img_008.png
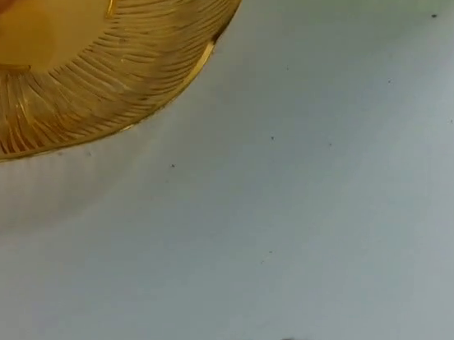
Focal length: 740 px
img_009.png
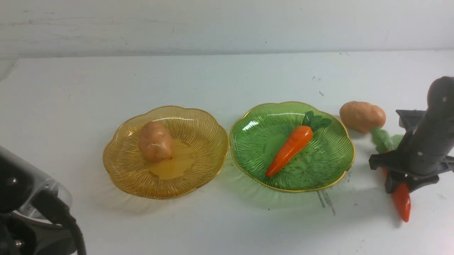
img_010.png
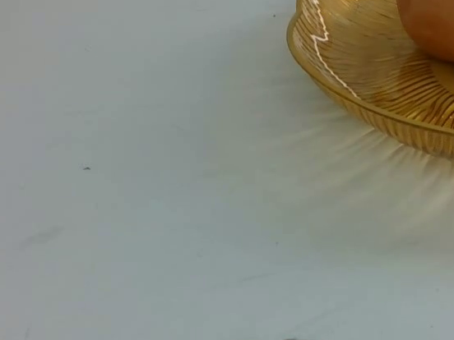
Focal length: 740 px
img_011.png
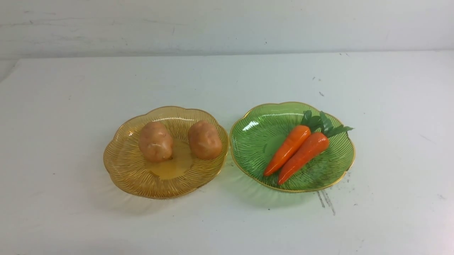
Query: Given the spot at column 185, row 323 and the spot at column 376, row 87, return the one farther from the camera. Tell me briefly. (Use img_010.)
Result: Farther: the spot at column 376, row 87
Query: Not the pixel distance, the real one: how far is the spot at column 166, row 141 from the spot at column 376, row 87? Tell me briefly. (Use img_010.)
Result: Close to 110 mm.
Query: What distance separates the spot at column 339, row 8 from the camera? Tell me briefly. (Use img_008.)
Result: Depth: 428 mm.
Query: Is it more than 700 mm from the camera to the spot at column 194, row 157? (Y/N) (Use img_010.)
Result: N
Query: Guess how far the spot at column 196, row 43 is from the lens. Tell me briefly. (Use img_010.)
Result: About 458 mm.
